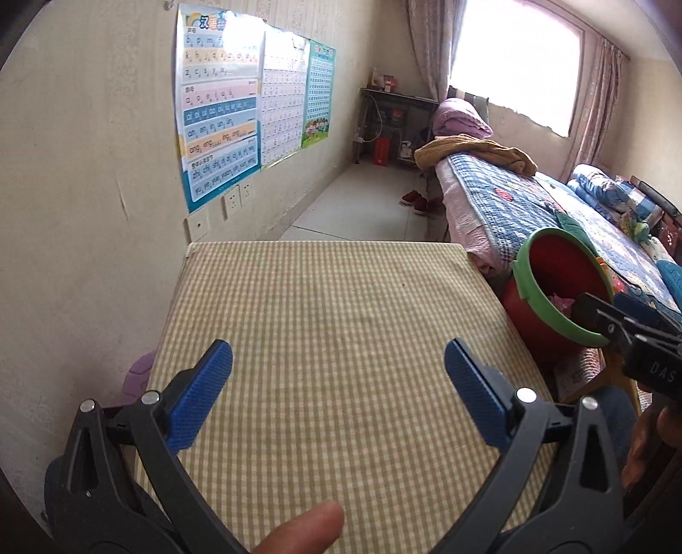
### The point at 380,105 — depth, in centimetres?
From where the picture was taken, the point at 380,105 is about 220.7 centimetres away.

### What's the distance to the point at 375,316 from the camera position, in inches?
The point at 375,316 has a depth from the camera of 14.6 inches.

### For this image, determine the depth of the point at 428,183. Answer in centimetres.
Measured from the camera, the point at 428,183 is 201.0 centimetres away.

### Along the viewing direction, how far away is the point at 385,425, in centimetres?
Looking through the camera, the point at 385,425 is about 24.7 centimetres away.

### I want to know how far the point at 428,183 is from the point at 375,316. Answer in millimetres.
From the point at 428,183 to the point at 375,316 it is 1938 millimetres.

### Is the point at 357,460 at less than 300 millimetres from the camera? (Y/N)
Y

